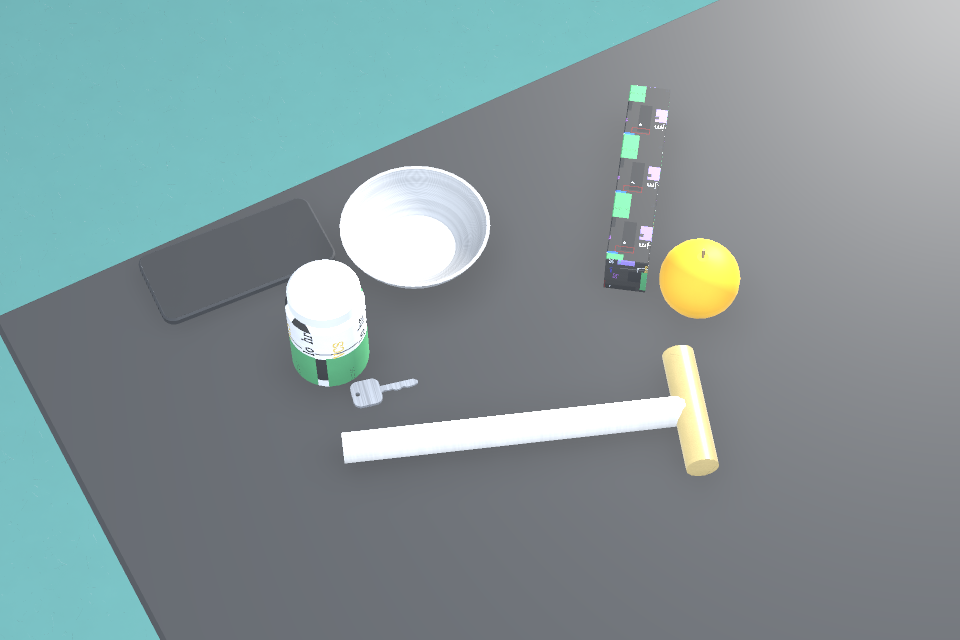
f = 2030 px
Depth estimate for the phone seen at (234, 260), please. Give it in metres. Around 1.75 m
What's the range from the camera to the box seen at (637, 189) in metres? Around 1.75 m
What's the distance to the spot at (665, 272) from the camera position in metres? Around 1.70 m
